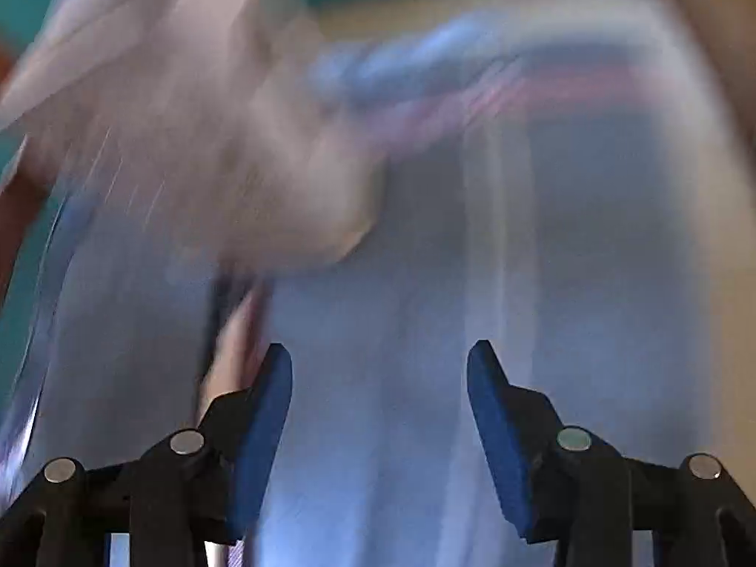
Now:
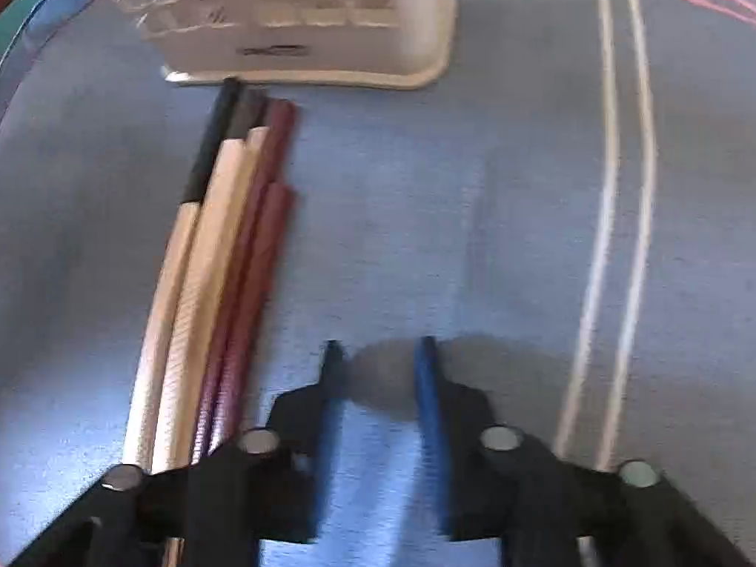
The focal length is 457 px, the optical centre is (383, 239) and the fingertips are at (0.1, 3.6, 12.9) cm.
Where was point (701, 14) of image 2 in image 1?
[568, 121]
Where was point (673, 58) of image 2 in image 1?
[536, 178]
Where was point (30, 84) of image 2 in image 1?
[72, 275]
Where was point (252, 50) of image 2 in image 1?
[226, 239]
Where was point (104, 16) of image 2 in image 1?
[114, 219]
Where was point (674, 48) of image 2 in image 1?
[538, 168]
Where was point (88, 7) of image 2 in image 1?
[102, 207]
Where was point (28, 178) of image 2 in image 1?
[84, 355]
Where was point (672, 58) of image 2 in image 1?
[535, 179]
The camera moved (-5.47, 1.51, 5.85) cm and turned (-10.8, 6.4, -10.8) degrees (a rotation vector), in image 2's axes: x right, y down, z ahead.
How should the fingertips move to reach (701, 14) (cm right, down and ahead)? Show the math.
Same point in image 1: (568, 121)
Lens distortion: too large to triangulate
Estimated depth ~ 13.9 cm
Right of the camera ~ 13.3 cm
Down from the camera ~ -9.4 cm
From the fingertips = (right, down, depth) - fingertips = (13.3, -9.4, 13.9) - (0.1, 3.6, 12.9) = (13.2, -13.0, 1.0) cm
Between the fingers? no
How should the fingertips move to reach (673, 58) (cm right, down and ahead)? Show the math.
Same point in image 1: (536, 178)
Lens distortion: too large to triangulate
Estimated depth ~ 13.6 cm
Right of the camera ~ 10.9 cm
Down from the camera ~ -6.8 cm
From the fingertips = (right, down, depth) - fingertips = (10.9, -6.8, 13.6) - (0.1, 3.6, 12.9) = (10.8, -10.4, 0.7) cm
Between the fingers? no
